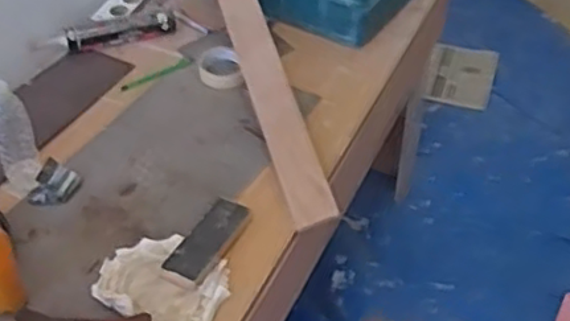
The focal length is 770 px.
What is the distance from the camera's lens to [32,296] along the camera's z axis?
3.492 ft

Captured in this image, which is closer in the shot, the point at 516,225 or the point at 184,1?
the point at 184,1

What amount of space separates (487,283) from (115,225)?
1010 mm

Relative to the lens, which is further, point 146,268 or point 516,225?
point 516,225

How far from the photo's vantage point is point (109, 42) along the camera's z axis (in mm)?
1474

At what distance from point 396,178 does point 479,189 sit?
25.9cm

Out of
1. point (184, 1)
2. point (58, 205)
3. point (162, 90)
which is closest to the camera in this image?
point (58, 205)

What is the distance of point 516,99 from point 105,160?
1705mm

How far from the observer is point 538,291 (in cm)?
177.8

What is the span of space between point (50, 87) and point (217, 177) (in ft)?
1.206

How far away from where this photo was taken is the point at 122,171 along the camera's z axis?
4.084ft

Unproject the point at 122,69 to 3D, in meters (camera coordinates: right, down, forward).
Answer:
(-0.298, -0.166, 1.451)

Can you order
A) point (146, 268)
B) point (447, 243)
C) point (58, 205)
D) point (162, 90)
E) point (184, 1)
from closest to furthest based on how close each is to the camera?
1. point (146, 268)
2. point (58, 205)
3. point (162, 90)
4. point (184, 1)
5. point (447, 243)

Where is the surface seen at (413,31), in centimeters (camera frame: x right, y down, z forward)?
(26.1, -26.1, 157.2)

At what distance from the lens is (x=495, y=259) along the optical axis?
188.4cm

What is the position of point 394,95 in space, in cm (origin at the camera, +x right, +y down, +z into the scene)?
(22.2, -12.9, 155.2)

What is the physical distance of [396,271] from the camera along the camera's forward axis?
186.2 cm

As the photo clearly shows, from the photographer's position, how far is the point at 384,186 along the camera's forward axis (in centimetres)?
201.0

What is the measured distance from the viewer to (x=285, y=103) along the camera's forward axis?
1.310 m

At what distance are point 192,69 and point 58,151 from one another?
319 millimetres

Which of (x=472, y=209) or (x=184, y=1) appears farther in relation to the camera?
(x=472, y=209)

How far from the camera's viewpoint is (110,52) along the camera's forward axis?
1.466 metres

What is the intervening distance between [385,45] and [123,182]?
0.610 meters
